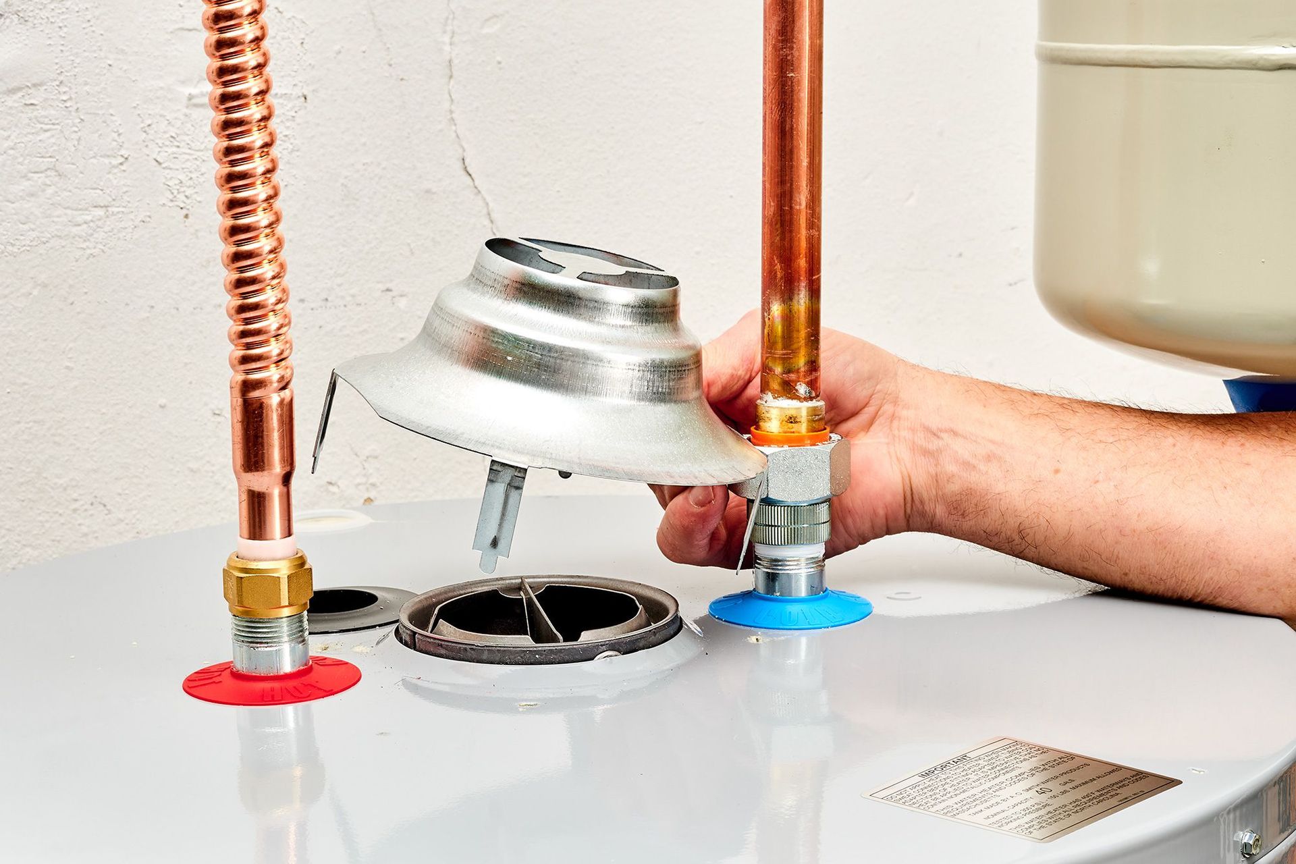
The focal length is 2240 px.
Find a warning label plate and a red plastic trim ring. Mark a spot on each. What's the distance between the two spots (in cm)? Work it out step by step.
Warning label plate: at (1024, 788), depth: about 69.6 cm
Red plastic trim ring: at (273, 684), depth: about 78.6 cm
Difference in the image plane: about 25.0 cm
Depth difference = 78.6 - 69.6 = 9.0 cm
Straight-line distance = sqrt(difference in the image plane^2 + depth difference^2) = sqrt(25.0^2 + 9.0^2) = 26.6 cm
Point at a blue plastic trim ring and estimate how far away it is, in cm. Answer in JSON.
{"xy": [791, 610], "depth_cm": 87.4}
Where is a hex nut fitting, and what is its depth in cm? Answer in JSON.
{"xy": [801, 473], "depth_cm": 85.2}
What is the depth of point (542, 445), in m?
0.77
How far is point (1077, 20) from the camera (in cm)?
89.6
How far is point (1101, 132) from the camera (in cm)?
90.1
